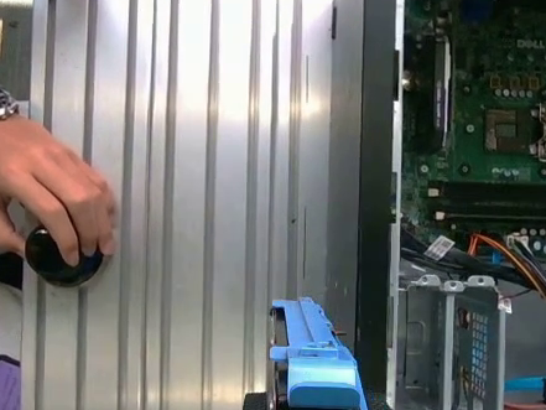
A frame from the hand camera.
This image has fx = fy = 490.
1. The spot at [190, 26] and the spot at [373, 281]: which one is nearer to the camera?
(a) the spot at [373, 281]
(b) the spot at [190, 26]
(a)
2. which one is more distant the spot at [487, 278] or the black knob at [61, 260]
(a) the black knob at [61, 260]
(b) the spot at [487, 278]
(a)
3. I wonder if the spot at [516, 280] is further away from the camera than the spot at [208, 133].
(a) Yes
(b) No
(b)
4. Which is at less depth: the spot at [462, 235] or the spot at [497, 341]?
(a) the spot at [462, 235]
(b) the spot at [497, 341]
(b)
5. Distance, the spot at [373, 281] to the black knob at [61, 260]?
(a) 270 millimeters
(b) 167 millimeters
(a)
